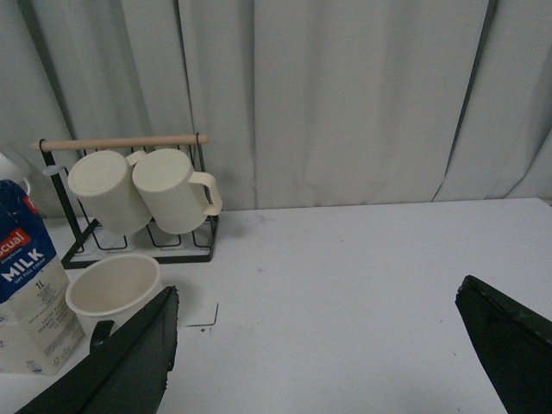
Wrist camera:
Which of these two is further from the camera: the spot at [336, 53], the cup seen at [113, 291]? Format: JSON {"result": "spot at [336, 53]"}
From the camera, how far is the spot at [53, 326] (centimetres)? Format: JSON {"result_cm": 35.7}
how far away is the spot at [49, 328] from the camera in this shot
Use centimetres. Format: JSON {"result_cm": 35.2}
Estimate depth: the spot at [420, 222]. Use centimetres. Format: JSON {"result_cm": 60.5}
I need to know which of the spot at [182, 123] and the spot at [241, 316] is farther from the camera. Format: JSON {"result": "spot at [182, 123]"}
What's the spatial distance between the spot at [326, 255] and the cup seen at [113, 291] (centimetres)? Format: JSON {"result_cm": 30.0}
